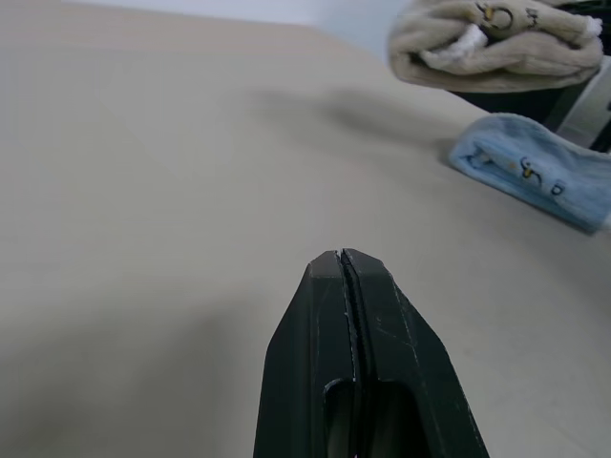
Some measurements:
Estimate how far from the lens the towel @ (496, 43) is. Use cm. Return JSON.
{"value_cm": 25.7}

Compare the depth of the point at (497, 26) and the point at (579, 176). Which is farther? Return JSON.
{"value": "point at (579, 176)"}

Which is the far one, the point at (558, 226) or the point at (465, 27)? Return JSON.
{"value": "point at (558, 226)"}

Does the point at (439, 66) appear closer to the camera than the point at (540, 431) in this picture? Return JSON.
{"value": false}

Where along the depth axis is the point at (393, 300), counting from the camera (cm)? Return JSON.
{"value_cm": 7.2}

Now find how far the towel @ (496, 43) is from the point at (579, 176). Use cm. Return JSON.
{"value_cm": 16.2}

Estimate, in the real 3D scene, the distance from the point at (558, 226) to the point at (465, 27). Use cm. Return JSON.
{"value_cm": 18.8}

